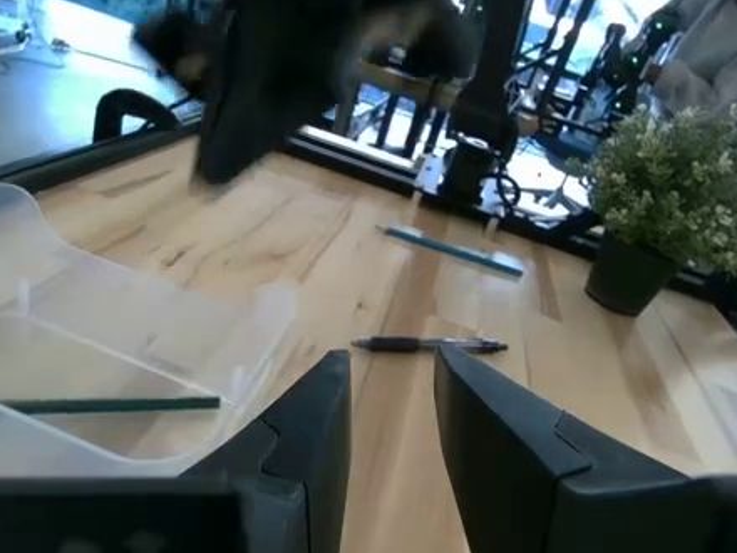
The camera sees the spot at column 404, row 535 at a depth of 0.275 metres.
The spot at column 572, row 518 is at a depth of 0.056 metres.
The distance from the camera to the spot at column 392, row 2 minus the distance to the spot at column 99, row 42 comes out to -3.969 metres.
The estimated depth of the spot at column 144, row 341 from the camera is 0.341 metres.
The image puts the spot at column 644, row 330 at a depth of 0.598 metres.
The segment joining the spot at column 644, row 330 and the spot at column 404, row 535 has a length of 0.432 metres.
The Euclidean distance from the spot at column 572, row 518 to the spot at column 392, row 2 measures 0.222 metres.
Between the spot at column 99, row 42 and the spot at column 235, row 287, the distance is 4.679 metres.
